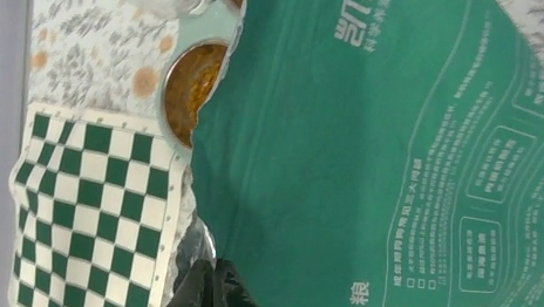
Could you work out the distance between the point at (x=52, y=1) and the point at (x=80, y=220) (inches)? roughly 13.3 inches
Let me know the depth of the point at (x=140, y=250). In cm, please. It's 61.5 centimeters away.
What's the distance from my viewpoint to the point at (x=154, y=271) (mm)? Roughly 601 millimeters.
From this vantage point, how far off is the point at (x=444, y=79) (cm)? Its depth is about 18.7 centimeters.
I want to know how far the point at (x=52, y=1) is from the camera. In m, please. Around 0.753 meters.
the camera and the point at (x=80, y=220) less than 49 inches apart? yes
